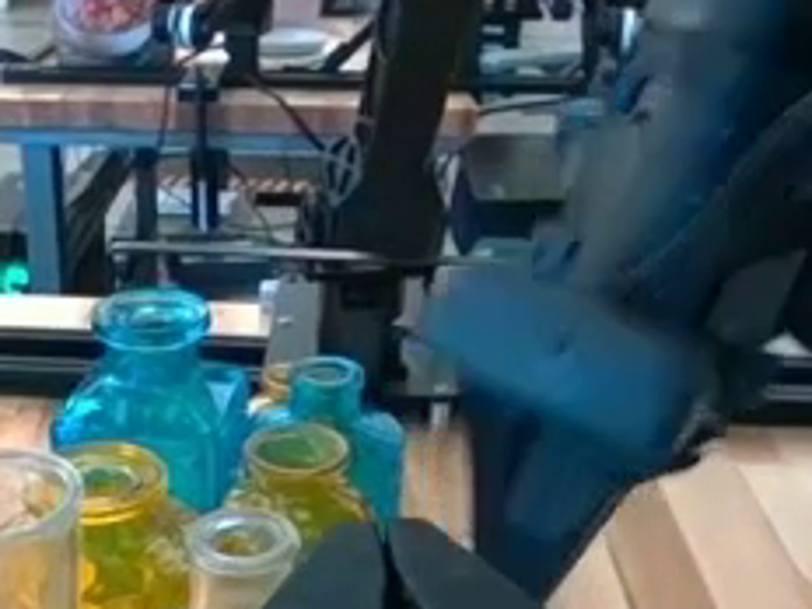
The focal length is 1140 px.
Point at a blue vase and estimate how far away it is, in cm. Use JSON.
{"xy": [323, 400], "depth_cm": 43.0}
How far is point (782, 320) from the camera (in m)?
0.268
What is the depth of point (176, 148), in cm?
175.1
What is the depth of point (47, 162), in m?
1.815
